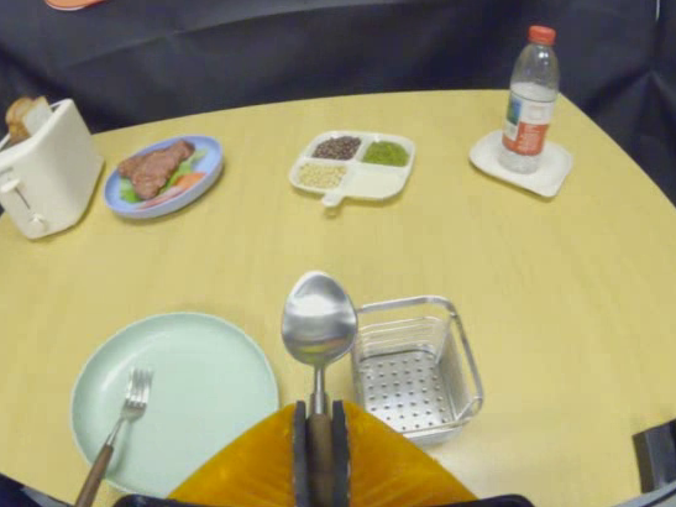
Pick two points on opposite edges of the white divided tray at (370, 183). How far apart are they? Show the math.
Real size: about 16.3 cm
Opposite edges: (291, 168), (410, 168)
Size in pixels = 410 - 291 = 119 px
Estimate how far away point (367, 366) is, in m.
0.306
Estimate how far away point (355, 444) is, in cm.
10.9
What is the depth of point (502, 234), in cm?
41.7
